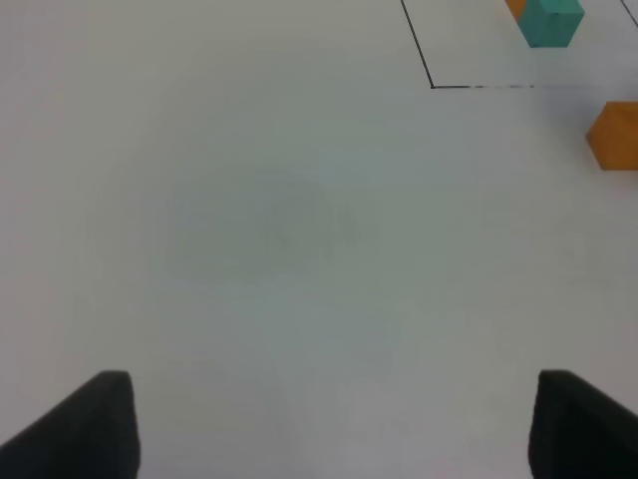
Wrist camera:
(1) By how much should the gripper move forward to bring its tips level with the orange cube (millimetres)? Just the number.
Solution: 371
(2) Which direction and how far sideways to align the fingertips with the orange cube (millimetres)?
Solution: right by 226
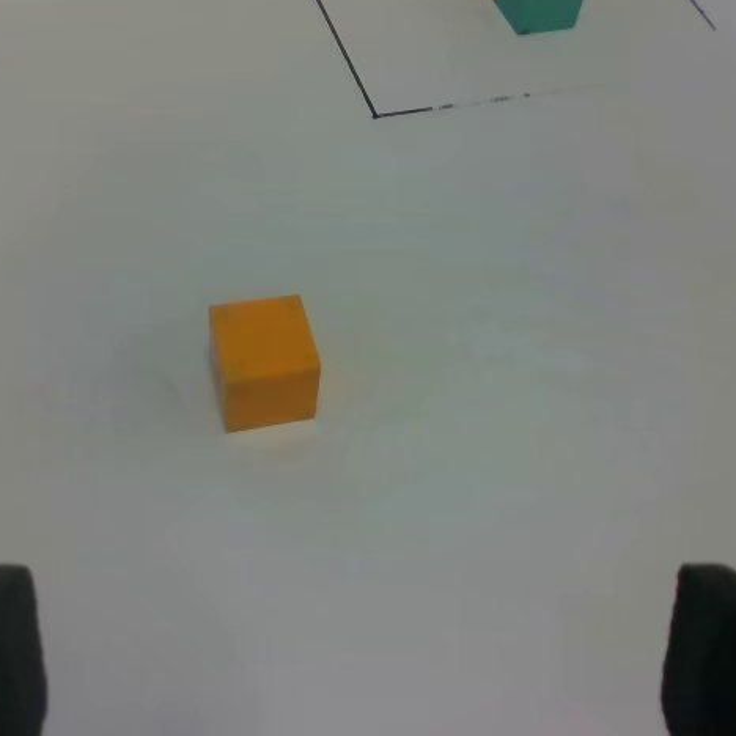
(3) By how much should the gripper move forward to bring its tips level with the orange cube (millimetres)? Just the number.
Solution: 249
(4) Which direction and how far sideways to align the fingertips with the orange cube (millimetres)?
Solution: left by 32
